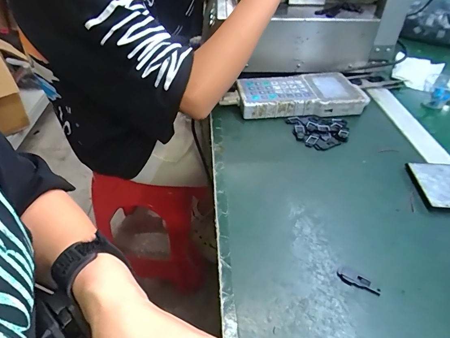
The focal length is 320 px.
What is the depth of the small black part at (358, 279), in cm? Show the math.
Edge pixels: (337, 269), (380, 294)
Real size ≈ 4.8 cm
Apparent size = √((380 − 337)² + (294 − 269)²) = 50 px
Depth = focal length × real size ÷ apparent size = 320 × 4.8 ÷ 50 = 30.7 cm
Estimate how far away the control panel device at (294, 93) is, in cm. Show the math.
Edge pixels: (219, 101), (369, 97)
Real size ≈ 26.3 cm
Apparent size = √((369 − 219)² + (101 − 97)²) = 150 px
Depth = focal length × real size ÷ apparent size = 320 × 26.3 ÷ 150 = 56.1 cm
